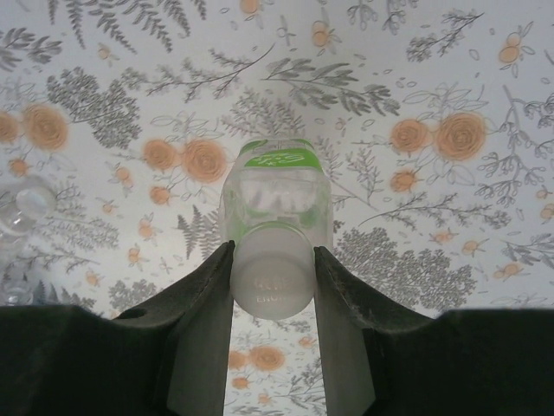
What's the z-distance of the green bottle seen at (275, 195) from the camera? (Unit: millimetres) Digits only.
158
How far does the point at (278, 372) lie from the point of view of this shot? (Unit: millimetres) Digits only.
398
How far is the green bottle seen at (275, 195) located from the point at (321, 134)? (Unit: millimetres) Digits only.
143
Tell me whether the point at (98, 52) is closer to the camera than the point at (80, 280). True or false?
True.
From where the camera stands, is the point at (398, 18) or the point at (26, 303) closer?
point at (398, 18)
Estimate the true distance between the point at (80, 280) and the point at (398, 18). (Unit: millimetres) Digits only.
395
Checking: how far is the point at (26, 303) from the point at (98, 52)? (Unit: millimetres) Digits only.
302
